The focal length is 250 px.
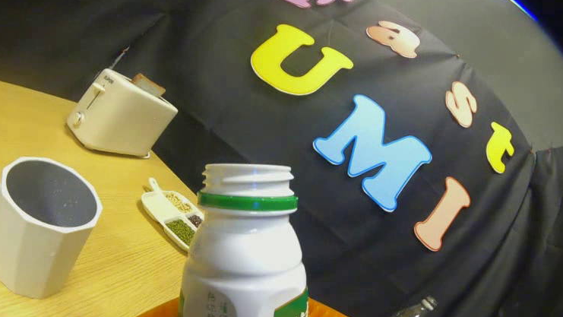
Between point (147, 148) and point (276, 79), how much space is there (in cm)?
47.6

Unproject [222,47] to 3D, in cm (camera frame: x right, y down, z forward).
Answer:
(-19.0, -47.5, 81.3)

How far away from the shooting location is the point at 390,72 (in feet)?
2.573

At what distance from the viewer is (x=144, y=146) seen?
1.781 ft

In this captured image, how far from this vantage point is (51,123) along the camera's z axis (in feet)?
1.166

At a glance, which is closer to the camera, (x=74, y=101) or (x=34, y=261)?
(x=34, y=261)

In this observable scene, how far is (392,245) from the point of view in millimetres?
703

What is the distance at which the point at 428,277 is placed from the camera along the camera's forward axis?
2.222 feet

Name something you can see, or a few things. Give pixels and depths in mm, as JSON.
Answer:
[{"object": "cup", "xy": [45, 225], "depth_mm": 80}, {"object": "seasoning tray", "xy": [172, 215], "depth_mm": 374}, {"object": "toaster", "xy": [122, 113], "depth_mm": 415}, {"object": "bottle", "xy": [242, 297], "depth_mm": 70}]

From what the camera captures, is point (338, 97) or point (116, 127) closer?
point (116, 127)

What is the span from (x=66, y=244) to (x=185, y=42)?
0.964 m

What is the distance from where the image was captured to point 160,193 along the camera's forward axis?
0.416 meters

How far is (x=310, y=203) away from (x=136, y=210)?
51.0 cm

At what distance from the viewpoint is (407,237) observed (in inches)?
27.73

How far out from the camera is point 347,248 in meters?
0.707

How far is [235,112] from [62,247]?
2.367 feet

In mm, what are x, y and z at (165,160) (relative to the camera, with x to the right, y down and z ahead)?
(-382, -2, 765)
